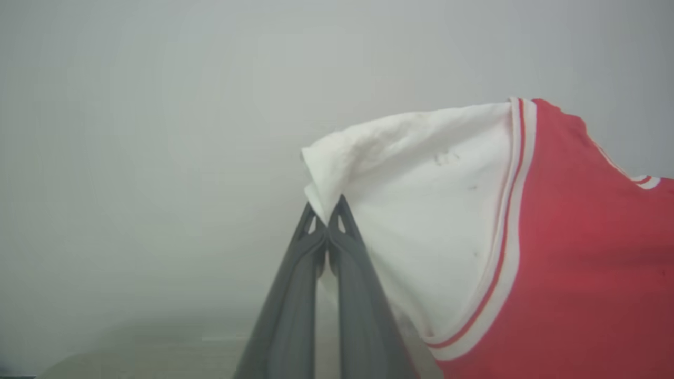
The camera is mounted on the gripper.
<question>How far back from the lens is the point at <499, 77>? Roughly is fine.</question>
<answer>13 inches</answer>
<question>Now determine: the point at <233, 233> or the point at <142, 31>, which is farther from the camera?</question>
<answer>The point at <233, 233></answer>
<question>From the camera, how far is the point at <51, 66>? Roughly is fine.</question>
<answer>12 inches</answer>
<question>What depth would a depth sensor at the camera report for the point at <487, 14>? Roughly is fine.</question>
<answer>13 inches</answer>
